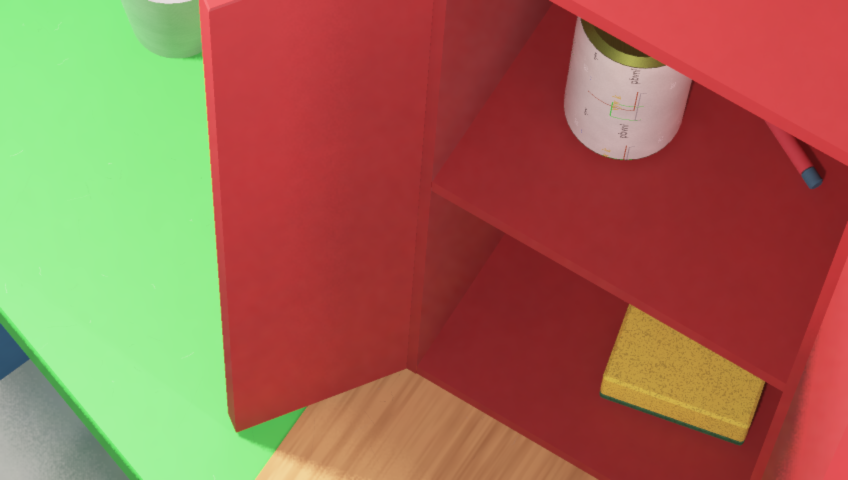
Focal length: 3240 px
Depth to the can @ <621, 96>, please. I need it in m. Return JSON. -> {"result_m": 1.70}
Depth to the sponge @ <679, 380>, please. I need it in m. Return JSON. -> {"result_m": 1.99}
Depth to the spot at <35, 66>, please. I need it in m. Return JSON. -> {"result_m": 2.12}
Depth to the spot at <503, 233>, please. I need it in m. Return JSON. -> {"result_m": 2.06}
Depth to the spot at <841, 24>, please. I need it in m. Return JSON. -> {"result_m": 1.50}
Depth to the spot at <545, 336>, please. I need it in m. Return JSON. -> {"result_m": 2.04}
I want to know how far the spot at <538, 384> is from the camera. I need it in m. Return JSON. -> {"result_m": 2.03}
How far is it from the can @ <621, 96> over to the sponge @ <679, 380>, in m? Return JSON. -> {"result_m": 0.34}
